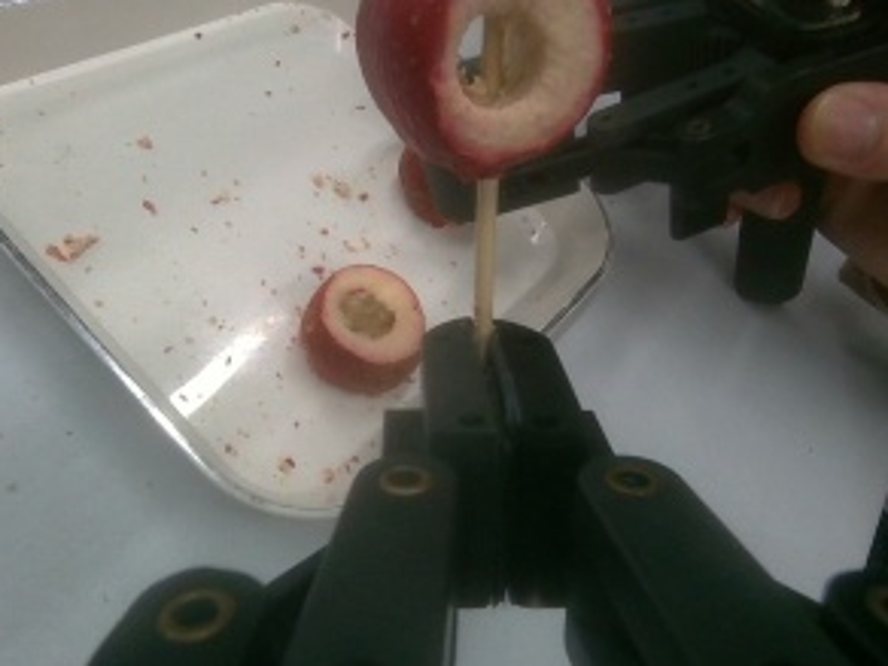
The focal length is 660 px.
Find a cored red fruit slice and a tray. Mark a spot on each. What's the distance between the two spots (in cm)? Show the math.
Cored red fruit slice: pixel (366, 317), depth: about 15.9 cm
Tray: pixel (171, 165), depth: about 17.5 cm
Gap in the image plane: about 6.7 cm
Depth gap = 17.5 - 15.9 = 1.6 cm
Distance = sqrt(gap in the image plane^2 + depth gap^2) = sqrt(6.7^2 + 1.6^2) = 6.9 cm
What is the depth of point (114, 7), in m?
0.180
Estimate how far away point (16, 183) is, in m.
0.157
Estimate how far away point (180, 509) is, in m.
0.140
